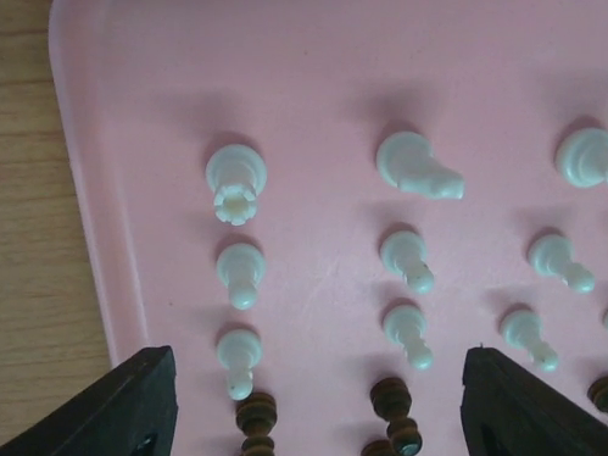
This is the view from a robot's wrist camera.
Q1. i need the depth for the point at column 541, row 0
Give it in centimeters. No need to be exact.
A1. ~13 cm

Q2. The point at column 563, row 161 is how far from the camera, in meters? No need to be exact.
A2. ~0.15 m

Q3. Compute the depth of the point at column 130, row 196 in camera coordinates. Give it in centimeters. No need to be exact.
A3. ~14 cm

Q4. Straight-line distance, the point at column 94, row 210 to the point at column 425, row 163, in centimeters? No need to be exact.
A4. ~9 cm

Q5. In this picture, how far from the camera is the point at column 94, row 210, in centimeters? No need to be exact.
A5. ~14 cm

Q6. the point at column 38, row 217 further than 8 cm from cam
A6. yes

